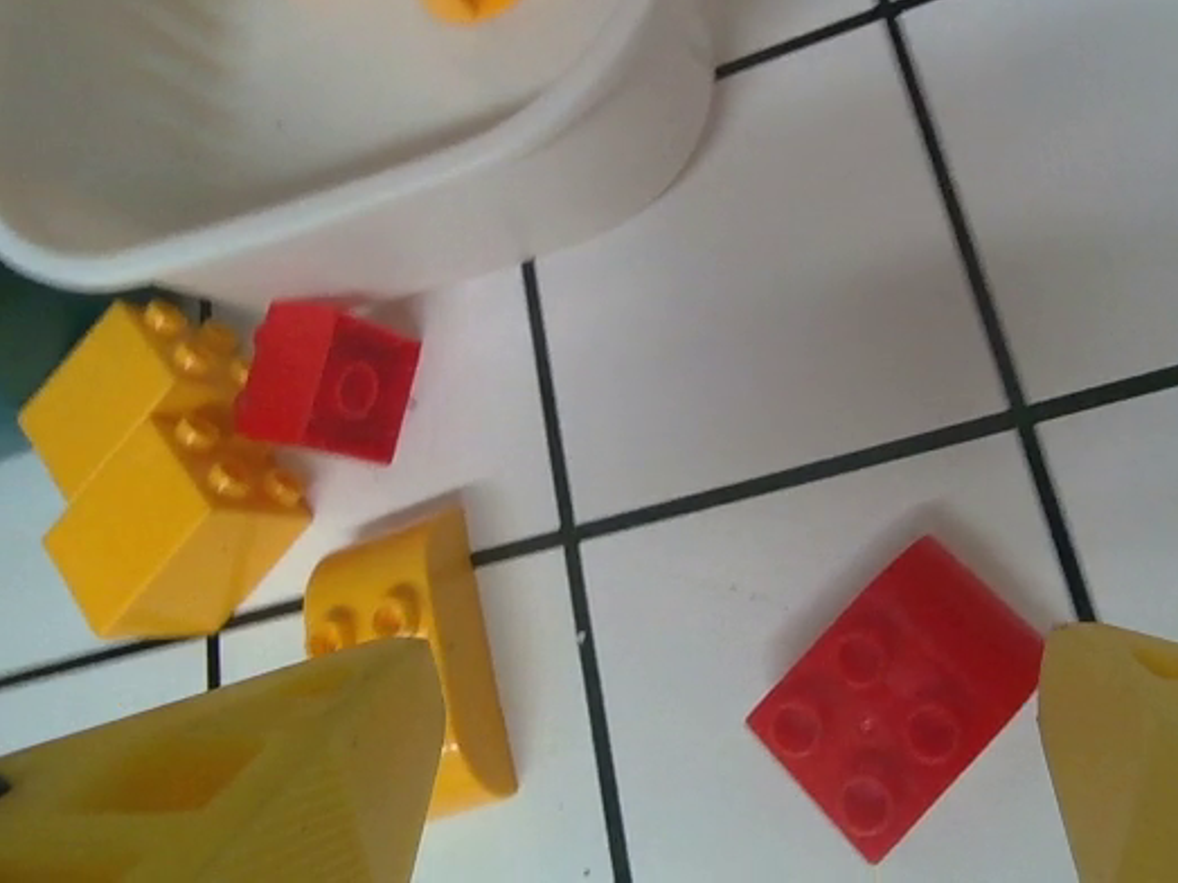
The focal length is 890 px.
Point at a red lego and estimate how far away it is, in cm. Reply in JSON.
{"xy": [920, 674], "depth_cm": 15.3}
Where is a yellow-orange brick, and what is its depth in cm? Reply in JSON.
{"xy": [408, 580], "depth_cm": 18.5}
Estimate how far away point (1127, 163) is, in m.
0.182
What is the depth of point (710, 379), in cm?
19.7
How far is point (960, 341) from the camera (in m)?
0.183
